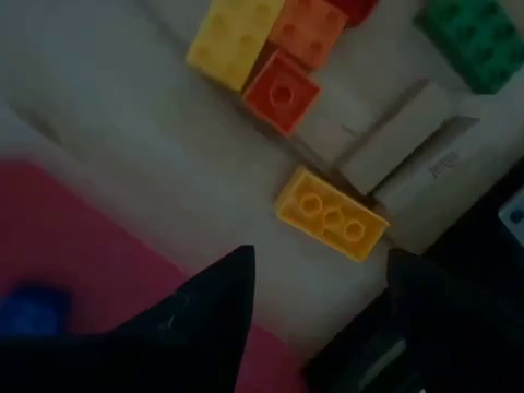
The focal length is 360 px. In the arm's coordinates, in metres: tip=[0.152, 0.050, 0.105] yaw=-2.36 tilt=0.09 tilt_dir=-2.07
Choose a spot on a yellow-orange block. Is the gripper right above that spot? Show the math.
Yellow-orange block: pixel (332, 214)
Where the gripper would land: (294, 169)
Offset right in the picture ≈ 0.022 m
Offset up in the picture ≈ -0.027 m
Picture right, in the arm's axes = (cos(yaw), sin(yaw)) = (cos(-2.36), sin(-2.36)) = (-0.710, -0.704)
Picture up, in the arm's axes = (-sin(yaw), cos(yaw)) = (0.704, -0.710)
Move = offset right · picture right + offset up · picture up = 0.022 · (-0.710, -0.704) + (-0.027) · (0.704, -0.710) = (-0.035, 0.004) m
Target = tip + move = (0.152, 0.050) + (-0.035, 0.004) = (0.117, 0.054) m
Distance to move = √((-0.035)² + 0.004²) = 0.035 m
Lined up (within 0.02 m)? 0.035 ≥ 0.02, so no
